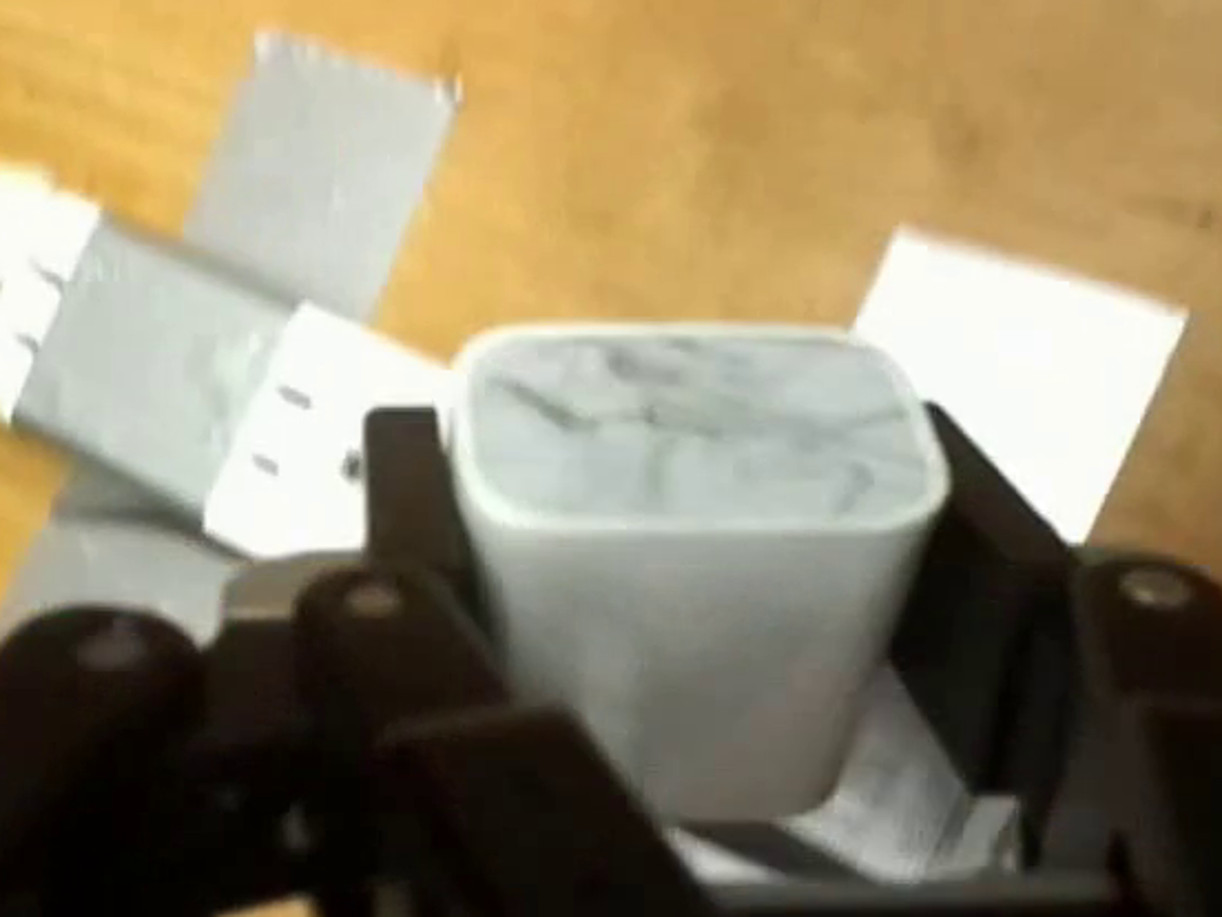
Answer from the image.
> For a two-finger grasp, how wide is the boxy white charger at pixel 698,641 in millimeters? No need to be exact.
approx. 38 mm
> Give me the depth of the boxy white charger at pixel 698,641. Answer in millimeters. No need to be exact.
approx. 147 mm
